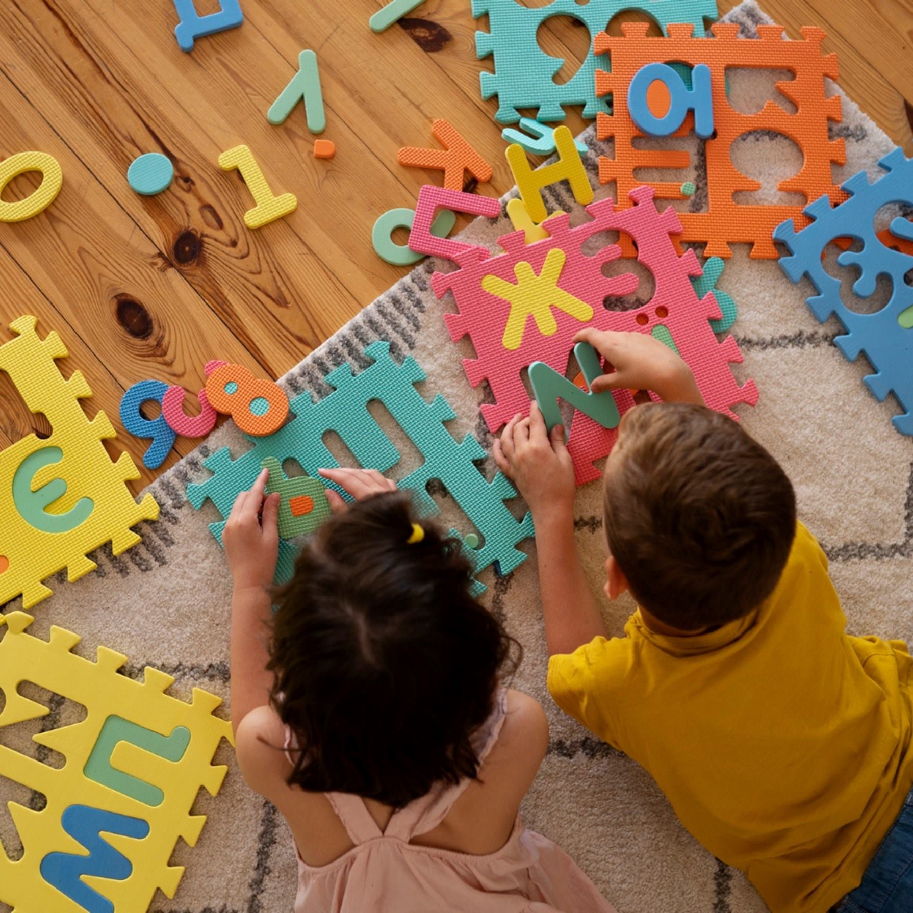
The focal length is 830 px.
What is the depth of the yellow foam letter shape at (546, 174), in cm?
109.4
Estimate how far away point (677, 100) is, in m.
1.11
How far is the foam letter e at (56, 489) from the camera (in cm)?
102.0
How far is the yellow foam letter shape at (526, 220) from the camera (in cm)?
109.2
